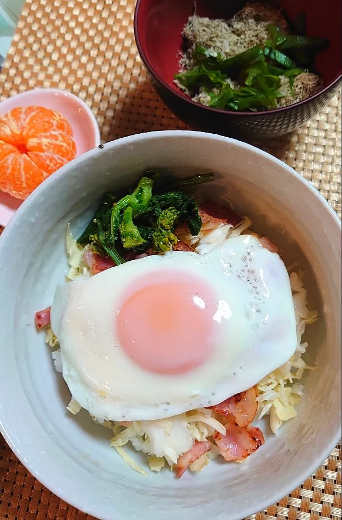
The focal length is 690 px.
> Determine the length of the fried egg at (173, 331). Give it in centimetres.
approx. 9.4 centimeters
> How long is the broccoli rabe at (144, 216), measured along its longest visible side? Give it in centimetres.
approx. 6.1 centimeters
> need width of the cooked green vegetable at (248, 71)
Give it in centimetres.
approx. 6.5 centimeters
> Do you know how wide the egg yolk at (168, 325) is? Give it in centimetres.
approx. 4.2 centimeters
